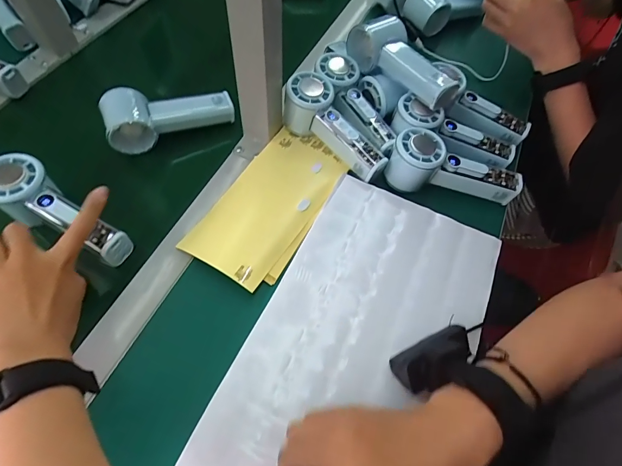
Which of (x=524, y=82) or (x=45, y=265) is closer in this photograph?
(x=45, y=265)

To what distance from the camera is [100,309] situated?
422mm

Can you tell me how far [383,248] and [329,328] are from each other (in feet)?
0.35

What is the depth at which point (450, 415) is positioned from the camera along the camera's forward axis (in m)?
0.26

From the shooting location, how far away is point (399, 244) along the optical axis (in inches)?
15.65

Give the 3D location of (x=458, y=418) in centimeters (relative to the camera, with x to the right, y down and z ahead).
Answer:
(10.4, 13.1, 25.8)

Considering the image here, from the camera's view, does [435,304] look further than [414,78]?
No

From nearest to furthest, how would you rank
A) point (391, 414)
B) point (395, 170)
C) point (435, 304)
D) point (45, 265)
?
point (391, 414)
point (45, 265)
point (435, 304)
point (395, 170)

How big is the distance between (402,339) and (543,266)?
60.6cm

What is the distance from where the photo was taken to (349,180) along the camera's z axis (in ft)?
1.44

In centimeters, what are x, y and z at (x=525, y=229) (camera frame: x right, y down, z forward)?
(40.6, -0.7, 69.3)

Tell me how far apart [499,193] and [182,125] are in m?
0.40

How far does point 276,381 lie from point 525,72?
22.43 inches

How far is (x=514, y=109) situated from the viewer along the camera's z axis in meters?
0.60

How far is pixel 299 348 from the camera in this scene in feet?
1.10

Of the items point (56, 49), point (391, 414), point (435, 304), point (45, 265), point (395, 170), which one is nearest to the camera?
point (391, 414)

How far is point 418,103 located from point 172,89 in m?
0.58

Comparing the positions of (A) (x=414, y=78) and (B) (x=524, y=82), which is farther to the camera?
(B) (x=524, y=82)

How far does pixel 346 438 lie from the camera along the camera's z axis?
0.815 ft

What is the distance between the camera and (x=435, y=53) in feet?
1.96

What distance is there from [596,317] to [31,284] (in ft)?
1.53

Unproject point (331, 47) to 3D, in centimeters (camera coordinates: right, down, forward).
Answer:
(3.1, -27.1, 53.4)

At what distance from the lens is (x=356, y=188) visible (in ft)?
1.44
